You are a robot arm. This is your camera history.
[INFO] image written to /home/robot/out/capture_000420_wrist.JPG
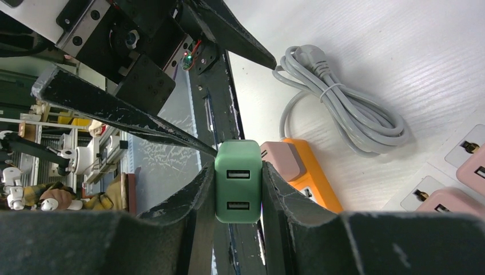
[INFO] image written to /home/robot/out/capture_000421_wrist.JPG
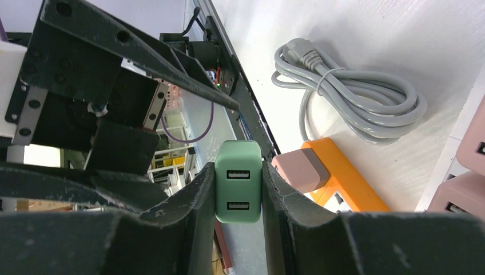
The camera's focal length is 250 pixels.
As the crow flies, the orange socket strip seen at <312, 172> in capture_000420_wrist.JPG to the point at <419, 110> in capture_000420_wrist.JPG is 12 centimeters.
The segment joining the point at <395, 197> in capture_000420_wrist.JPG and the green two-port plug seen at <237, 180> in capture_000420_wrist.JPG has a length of 16 centimeters.
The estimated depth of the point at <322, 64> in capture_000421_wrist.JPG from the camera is 24 centimeters.
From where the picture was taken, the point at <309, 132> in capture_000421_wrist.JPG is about 31 centimeters away.
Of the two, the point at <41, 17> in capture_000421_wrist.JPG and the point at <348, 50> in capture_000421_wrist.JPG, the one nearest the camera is the point at <41, 17> in capture_000421_wrist.JPG.
